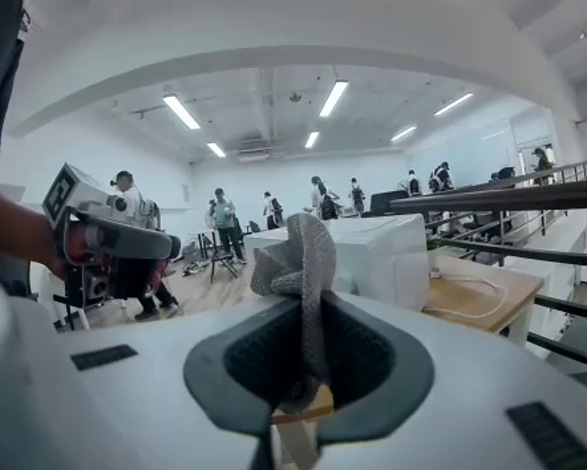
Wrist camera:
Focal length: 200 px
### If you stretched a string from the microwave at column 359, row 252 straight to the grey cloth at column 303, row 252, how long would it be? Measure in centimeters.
22.6

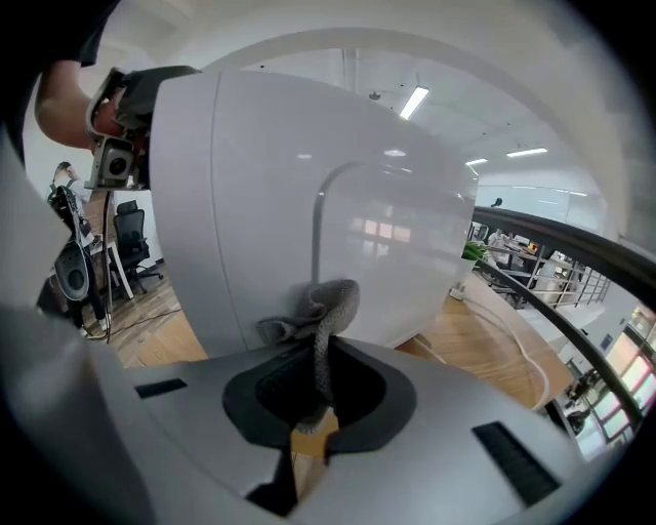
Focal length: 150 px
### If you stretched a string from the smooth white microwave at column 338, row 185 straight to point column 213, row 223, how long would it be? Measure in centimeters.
6.1

